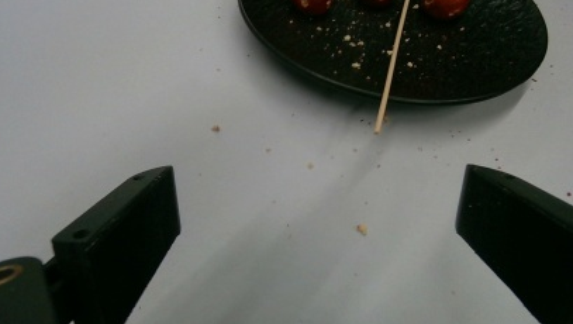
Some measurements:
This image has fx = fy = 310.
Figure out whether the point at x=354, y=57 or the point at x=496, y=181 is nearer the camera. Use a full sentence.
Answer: When the point at x=496, y=181 and the point at x=354, y=57 are compared by distance to the camera, the closer is the point at x=496, y=181.
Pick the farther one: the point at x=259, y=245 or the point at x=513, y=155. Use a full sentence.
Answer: Given the point at x=259, y=245 and the point at x=513, y=155, the farther one from the lens is the point at x=513, y=155.
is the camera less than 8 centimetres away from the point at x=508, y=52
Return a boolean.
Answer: false
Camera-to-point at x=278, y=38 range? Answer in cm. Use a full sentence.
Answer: The distance from the camera to the point at x=278, y=38 is 18.3 centimetres.
